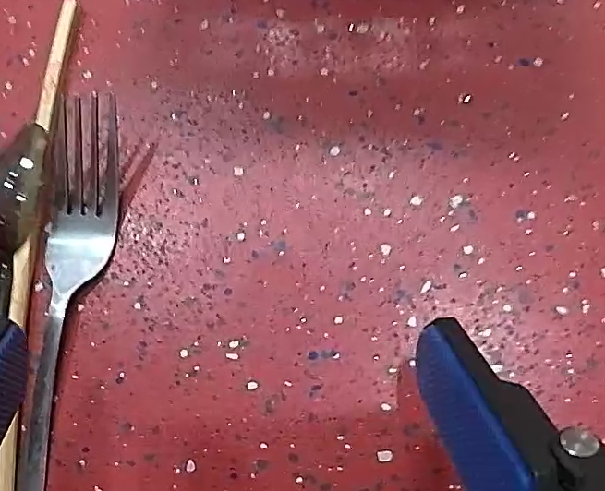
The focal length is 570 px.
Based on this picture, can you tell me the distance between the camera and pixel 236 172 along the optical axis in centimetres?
17.9

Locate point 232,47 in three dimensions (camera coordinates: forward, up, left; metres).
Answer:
(0.195, 0.071, 0.024)

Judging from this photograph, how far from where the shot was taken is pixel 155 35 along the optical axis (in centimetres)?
20.4

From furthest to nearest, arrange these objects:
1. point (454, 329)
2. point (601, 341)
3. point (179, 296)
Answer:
point (179, 296), point (601, 341), point (454, 329)

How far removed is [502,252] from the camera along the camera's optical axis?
0.158m

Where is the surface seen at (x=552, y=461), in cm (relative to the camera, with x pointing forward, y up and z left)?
(7.8, -3.4, -4.0)

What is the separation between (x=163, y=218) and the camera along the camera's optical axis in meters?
0.178

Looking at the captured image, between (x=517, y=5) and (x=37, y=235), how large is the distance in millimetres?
189

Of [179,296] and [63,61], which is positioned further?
[63,61]

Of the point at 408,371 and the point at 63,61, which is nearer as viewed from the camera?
the point at 408,371

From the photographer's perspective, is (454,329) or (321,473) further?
(321,473)

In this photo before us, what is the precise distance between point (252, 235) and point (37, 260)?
75 millimetres

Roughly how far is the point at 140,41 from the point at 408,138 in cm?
11.0

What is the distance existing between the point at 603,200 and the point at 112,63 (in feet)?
0.597

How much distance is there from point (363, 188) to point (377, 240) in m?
0.017

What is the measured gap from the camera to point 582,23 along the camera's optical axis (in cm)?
17.6

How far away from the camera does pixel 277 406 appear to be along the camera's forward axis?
15.5cm

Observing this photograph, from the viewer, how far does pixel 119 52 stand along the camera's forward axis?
204mm

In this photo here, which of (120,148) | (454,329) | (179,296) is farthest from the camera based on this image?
(120,148)

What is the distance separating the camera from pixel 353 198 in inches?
6.71

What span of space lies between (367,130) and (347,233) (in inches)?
1.35

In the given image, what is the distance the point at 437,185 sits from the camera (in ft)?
0.550

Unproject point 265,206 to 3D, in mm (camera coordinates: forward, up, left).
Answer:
(174, 12, 11)
